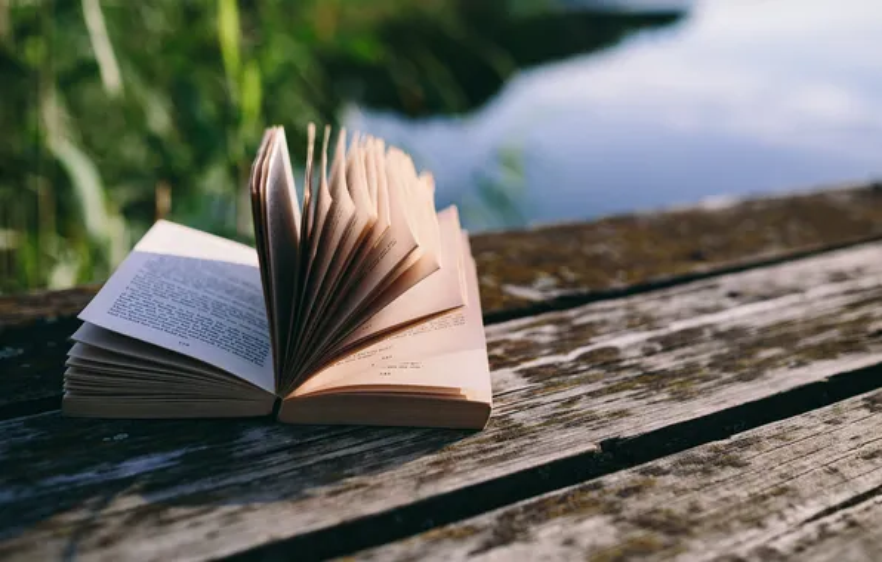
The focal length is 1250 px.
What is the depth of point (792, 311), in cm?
82.9
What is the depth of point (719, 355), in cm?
75.3
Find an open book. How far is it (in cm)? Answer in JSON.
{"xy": [296, 305], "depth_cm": 63.3}
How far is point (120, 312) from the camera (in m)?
0.652
